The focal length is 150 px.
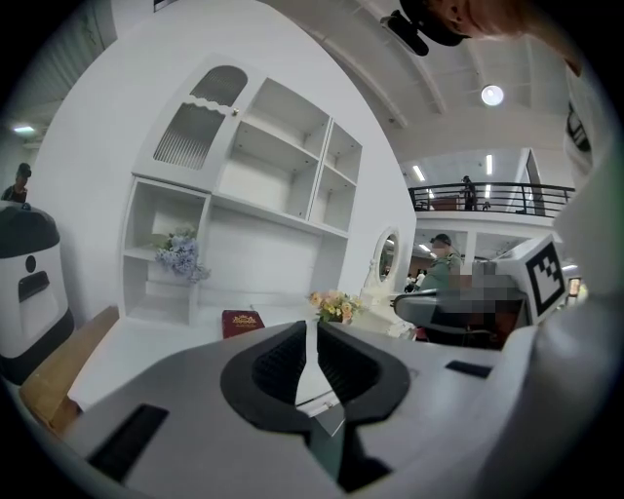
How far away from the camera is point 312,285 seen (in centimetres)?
102.6

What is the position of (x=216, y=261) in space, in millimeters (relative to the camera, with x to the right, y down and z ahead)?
(-485, 57, 683)

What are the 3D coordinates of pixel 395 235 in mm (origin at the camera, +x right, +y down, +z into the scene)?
(1002, -183, 1615)

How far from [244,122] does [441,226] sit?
4670mm

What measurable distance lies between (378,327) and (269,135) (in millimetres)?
1464

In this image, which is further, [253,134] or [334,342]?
[253,134]

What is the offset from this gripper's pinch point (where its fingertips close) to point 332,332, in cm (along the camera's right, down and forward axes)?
(0.6, -0.1, -2.4)

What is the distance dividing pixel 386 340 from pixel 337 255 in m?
0.821

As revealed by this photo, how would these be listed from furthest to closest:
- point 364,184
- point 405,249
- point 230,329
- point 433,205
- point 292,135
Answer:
point 433,205
point 405,249
point 364,184
point 292,135
point 230,329

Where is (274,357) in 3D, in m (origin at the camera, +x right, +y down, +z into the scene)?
(-0.018, 0.053, 0.063)

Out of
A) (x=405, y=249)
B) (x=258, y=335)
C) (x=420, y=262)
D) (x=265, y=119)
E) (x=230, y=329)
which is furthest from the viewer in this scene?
(x=420, y=262)

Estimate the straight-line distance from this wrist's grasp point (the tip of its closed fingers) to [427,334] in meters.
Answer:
0.136

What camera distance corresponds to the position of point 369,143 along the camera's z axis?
49.01 inches

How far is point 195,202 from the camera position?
52.4 centimetres

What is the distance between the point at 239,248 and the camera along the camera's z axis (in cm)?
74.2

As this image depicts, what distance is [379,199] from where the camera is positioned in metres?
1.418

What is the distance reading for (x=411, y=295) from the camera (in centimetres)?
14.5

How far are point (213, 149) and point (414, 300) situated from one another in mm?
658

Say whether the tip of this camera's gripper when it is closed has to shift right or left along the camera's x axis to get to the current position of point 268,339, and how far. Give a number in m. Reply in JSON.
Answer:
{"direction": "left", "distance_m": 0.031}

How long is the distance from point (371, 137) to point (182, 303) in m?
2.043

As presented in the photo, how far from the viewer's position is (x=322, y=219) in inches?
40.02

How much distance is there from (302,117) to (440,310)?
3.426 feet

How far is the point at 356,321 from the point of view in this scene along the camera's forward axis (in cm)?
127.8

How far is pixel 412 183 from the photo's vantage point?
14.777ft

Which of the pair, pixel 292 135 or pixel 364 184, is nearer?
pixel 292 135

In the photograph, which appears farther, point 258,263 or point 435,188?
point 435,188

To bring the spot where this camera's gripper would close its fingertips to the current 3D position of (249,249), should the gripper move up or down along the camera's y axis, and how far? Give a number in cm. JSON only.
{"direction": "up", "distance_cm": 6.2}
